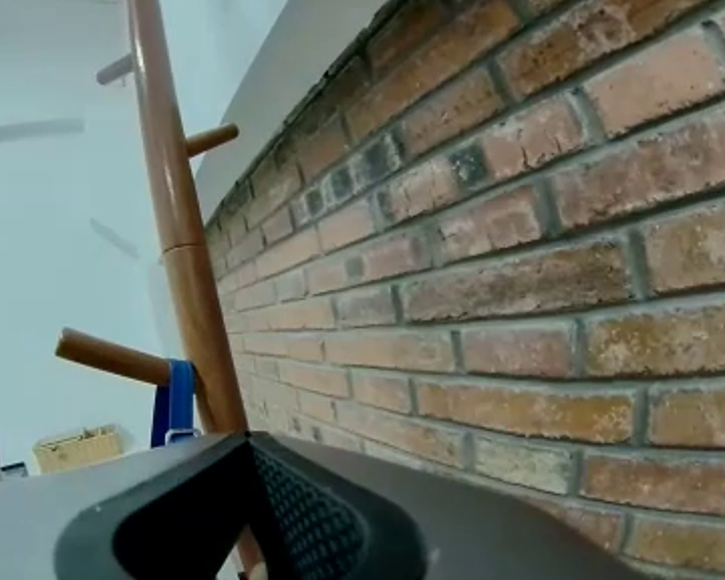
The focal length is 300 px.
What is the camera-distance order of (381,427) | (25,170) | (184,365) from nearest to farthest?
(184,365) < (381,427) < (25,170)

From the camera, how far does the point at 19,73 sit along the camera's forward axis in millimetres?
589

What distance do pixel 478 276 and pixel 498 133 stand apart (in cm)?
13.2

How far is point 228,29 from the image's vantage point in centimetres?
26.9

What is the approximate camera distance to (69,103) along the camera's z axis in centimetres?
77.0

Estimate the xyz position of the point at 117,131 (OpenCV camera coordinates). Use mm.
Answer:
(-971, -700, 909)

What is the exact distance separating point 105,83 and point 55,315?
3.229 feet

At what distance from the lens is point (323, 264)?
0.477 metres

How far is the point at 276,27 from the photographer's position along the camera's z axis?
22.7cm

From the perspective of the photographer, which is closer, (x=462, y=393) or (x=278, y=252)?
(x=462, y=393)

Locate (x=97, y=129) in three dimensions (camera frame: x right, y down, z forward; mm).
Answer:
(-1035, -702, 848)

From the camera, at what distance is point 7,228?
0.585m

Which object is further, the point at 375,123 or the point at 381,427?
the point at 381,427

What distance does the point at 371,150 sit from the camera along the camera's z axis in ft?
1.206

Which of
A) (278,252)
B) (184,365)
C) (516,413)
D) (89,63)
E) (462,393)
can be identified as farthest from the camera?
(89,63)

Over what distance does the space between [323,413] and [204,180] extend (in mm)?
483

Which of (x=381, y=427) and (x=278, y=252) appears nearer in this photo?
(x=381, y=427)

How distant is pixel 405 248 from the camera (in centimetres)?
36.5

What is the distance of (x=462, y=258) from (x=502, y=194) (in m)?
0.073

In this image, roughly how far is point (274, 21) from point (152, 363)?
30.7cm

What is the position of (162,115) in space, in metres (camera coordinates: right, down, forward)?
(-0.135, -0.131, 0.169)

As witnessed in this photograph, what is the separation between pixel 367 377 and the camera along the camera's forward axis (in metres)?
0.444

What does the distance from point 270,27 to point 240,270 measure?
576 millimetres
